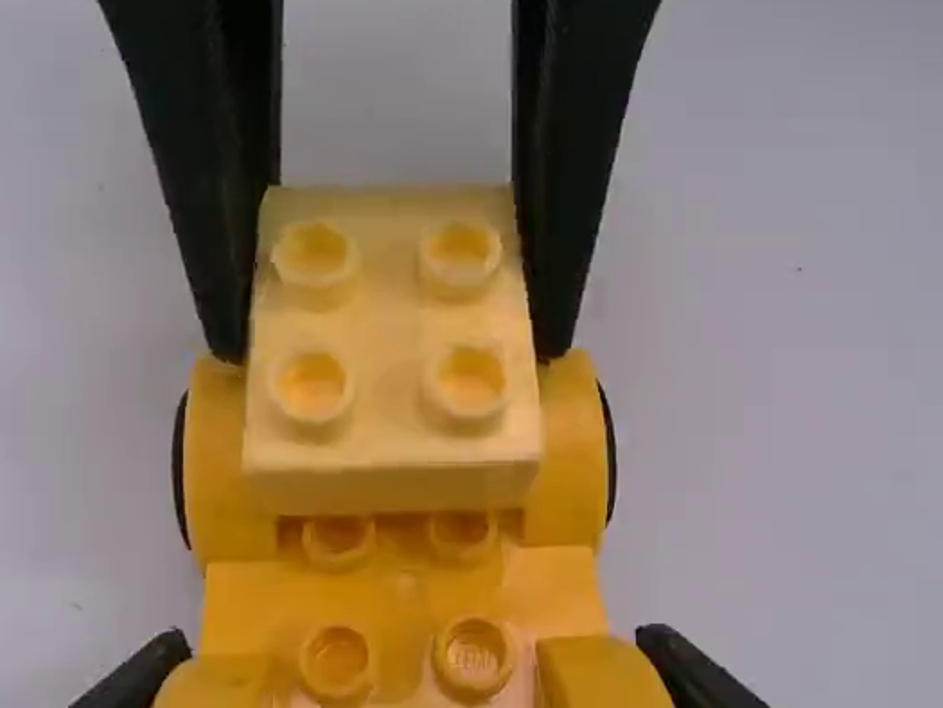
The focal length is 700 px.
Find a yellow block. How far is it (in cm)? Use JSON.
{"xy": [392, 383], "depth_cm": 7.8}
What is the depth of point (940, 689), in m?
0.105
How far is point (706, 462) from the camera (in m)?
0.127
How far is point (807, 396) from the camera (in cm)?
13.6
